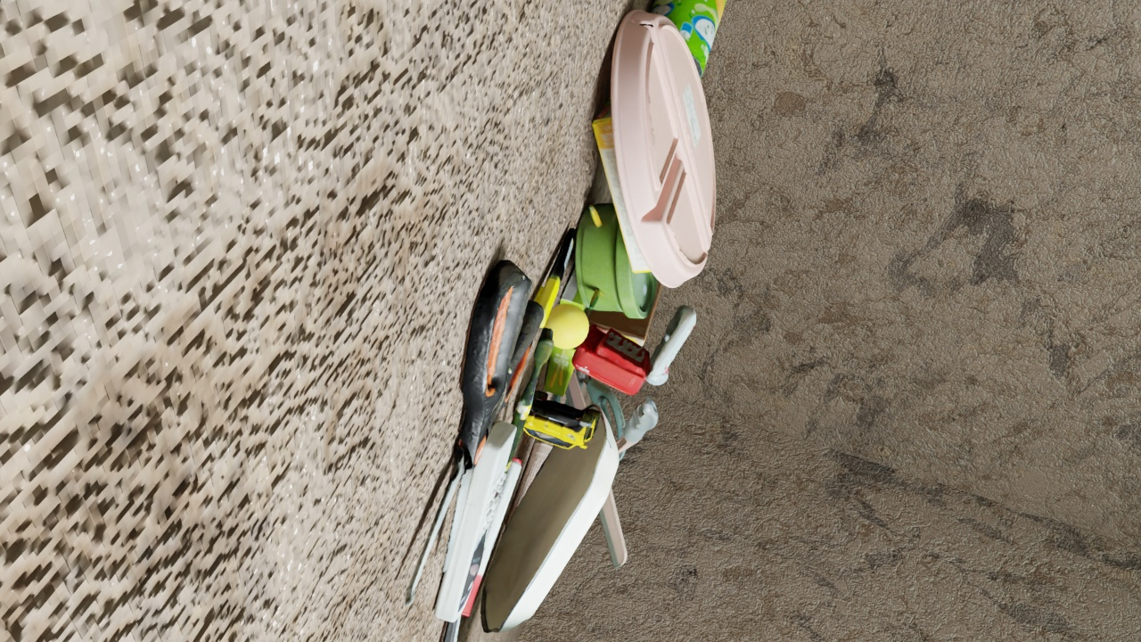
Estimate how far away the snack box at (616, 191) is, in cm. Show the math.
Opposite edges: (599, 116), (640, 273)
Physical span across the view ~ 13.8 cm
Span in pixels = sqrt((640 - 599)**2 + (273 - 116)**2) = 162 px
Focal length ~ 820 px
Depth = focal length * physical span / span in pixels = 820 * 13.8 / 162 = 69.9 cm
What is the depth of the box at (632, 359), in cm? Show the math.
Opposite edges: (572, 359), (690, 333)
Physical span across the view ~ 12.6 cm
Span in pixels = sqrt((690 - 572)**2 + (359 - 333)**2) = 121 px
Depth = focal length * physical span / span in pixels = 820 * 12.6 / 121 = 85.4 cm
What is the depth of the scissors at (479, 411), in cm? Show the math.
Opposite edges: (503, 261), (411, 603)
Physical span across the view ~ 21.5 cm
Span in pixels = sqrt((503 - 411)**2 + (603 - 261)**2) = 354 px
Depth = focal length * physical span / span in pixels = 820 * 21.5 / 354 = 49.8 cm
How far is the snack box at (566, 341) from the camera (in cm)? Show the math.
Opposite edges: (576, 301), (546, 392)
Physical span across the view ~ 10.3 cm
Span in pixels = sqrt((576 - 546)**2 + (392 - 301)**2) = 96 px
Depth = focal length * physical span / span in pixels = 820 * 10.3 / 96 = 88.0 cm
